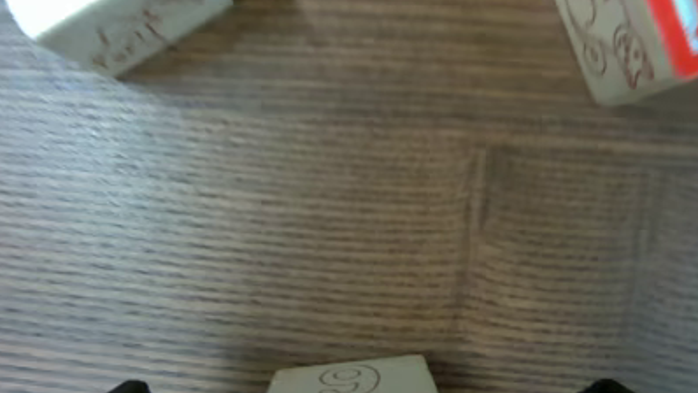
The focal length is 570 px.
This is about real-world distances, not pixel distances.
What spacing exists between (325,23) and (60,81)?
0.057m

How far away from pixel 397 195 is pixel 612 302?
5.2cm

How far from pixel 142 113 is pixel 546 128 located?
85mm

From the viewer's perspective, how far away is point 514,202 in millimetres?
119

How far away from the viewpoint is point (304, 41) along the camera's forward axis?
121mm

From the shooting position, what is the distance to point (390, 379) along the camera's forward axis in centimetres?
10.3

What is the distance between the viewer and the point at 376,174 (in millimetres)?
120

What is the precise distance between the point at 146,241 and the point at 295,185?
34 millimetres

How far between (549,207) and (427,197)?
0.086 feet

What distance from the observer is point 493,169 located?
0.392ft

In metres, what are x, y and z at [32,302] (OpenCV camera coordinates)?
(-0.067, 0.022, 0.122)

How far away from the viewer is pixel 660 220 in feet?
0.388

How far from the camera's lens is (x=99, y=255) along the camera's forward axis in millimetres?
122

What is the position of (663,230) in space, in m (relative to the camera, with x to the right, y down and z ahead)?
(0.067, 0.007, 0.118)

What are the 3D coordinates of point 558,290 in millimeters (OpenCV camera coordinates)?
(45, 20, 119)

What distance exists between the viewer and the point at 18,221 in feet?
0.402

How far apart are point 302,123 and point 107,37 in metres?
0.040

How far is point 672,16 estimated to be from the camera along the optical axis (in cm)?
8.7
